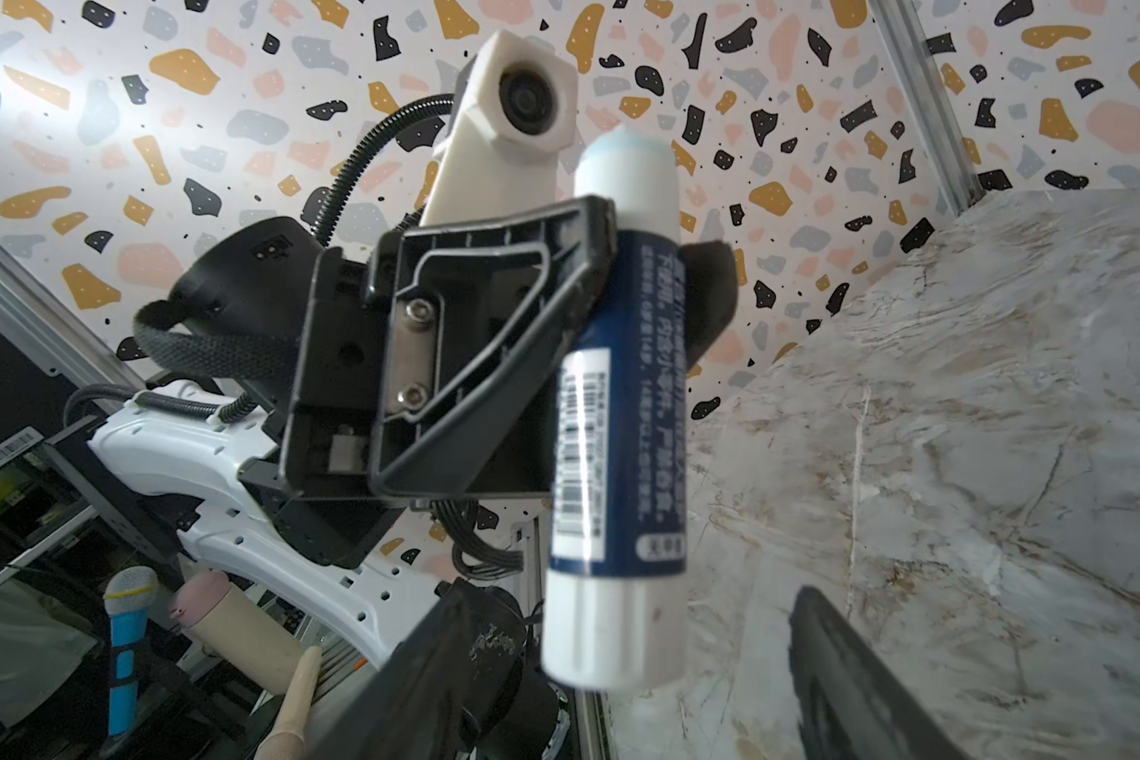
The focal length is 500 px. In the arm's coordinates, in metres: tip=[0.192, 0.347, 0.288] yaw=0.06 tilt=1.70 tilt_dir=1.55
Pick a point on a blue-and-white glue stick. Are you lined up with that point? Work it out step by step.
Blue-and-white glue stick: at (614, 614)
Going straight down, the gripper lands at: (624, 615)
Gap right in the image ≈ 0.006 m (measured in the arm's xy plane; from this camera angle, the point appears left of the landing spot)
Gap up in the image ≈ -0.013 m
Image right, in the arm's axes = (cos(yaw), sin(yaw)) = (cos(0.06), sin(0.06)) = (0.998, 0.060)
Image up, in the arm's axes = (-sin(yaw), cos(yaw)) = (-0.060, 0.998)
Move = gap right · image right + gap up · image up = 0.006 · (0.998, 0.060) + (-0.013) · (-0.060, 0.998) = (0.007, -0.013) m
New position = tip + move = (0.192, 0.347) + (0.007, -0.013) = (0.199, 0.334) m
Distance to move = √(0.007² + (-0.013)²) = 0.015 m
Lined up (within 0.02 m)? 0.015 < 0.02, so yes
